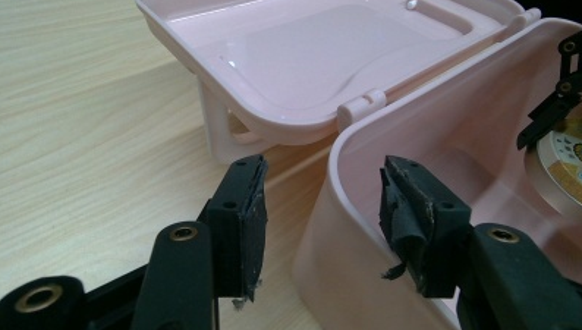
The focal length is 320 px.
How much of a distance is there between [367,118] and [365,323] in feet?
0.297

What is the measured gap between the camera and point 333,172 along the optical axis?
0.381ft

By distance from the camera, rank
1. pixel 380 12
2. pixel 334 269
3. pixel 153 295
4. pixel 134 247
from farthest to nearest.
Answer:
1. pixel 380 12
2. pixel 134 247
3. pixel 334 269
4. pixel 153 295

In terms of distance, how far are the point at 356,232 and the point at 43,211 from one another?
0.704 feet

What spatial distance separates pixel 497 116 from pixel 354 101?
17.0 centimetres

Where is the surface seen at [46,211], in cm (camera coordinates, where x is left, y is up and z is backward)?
(16.2, -3.1, -21.2)

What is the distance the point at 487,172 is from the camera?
10.78 inches

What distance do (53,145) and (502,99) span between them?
1.093 ft

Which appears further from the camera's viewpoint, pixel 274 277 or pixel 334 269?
pixel 274 277

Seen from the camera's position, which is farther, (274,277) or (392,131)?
(274,277)

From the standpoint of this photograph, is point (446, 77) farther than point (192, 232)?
Yes

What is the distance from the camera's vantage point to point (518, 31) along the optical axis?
189mm

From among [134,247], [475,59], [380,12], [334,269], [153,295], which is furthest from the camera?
[380,12]

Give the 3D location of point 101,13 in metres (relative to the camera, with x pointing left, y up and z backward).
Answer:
(0.198, 0.158, -0.335)

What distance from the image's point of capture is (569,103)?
7.18 inches

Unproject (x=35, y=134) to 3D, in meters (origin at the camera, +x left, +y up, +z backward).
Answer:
(0.193, 0.023, -0.244)

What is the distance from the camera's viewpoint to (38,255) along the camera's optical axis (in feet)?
0.646

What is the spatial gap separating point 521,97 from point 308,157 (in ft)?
0.537

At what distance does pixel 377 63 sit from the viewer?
0.191 meters

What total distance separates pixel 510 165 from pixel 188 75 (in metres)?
0.295

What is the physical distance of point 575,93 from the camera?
0.180 m

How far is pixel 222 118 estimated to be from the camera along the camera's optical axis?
0.198 m

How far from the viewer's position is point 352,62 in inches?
7.94
